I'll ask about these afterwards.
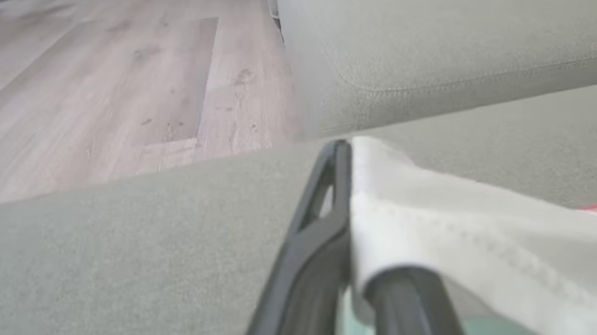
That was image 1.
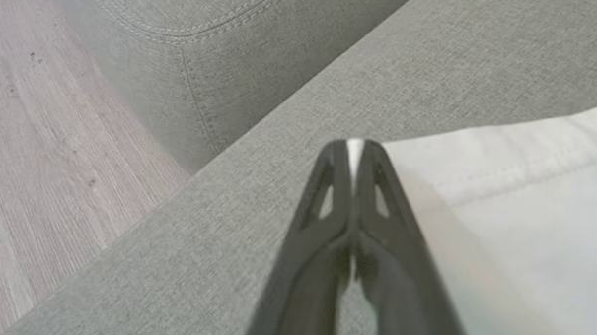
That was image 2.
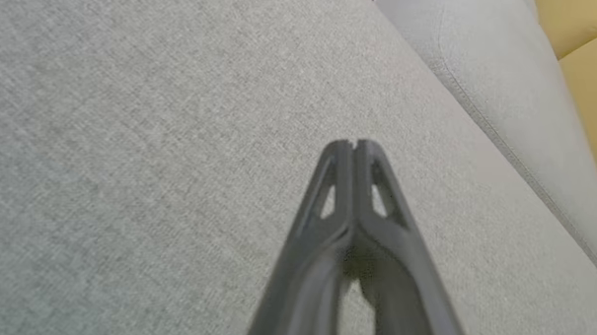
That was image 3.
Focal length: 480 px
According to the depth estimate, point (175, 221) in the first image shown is 0.32 m from the camera.
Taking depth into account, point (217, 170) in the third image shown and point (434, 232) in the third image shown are 0.14 m apart.
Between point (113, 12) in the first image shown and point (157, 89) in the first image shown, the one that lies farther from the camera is point (113, 12) in the first image shown.
